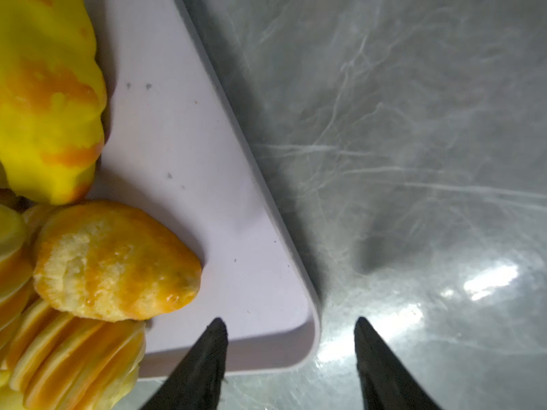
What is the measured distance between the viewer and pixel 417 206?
0.092 m

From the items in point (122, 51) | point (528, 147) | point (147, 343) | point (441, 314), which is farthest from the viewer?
point (147, 343)

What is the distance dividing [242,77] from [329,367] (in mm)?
154

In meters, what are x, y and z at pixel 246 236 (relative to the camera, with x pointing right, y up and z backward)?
(-0.014, -0.016, -0.130)

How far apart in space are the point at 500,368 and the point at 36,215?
0.821 ft

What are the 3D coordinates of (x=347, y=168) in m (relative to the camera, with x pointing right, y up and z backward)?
(0.033, 0.015, -0.100)

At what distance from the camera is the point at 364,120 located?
9.2 centimetres

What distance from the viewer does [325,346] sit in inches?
5.11

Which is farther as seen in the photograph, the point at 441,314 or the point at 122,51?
the point at 122,51

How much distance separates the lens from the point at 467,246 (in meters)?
0.088

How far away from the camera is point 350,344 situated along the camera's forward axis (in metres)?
0.123

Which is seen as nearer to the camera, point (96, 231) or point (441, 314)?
point (441, 314)

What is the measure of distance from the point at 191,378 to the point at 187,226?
0.300 ft

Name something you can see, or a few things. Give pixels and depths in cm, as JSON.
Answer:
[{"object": "table", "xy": [442, 142], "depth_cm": 8.3}]

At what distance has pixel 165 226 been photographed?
0.504ft

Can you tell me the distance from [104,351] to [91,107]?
13.9cm

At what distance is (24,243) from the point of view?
0.437 feet

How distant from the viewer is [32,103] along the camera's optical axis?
100mm
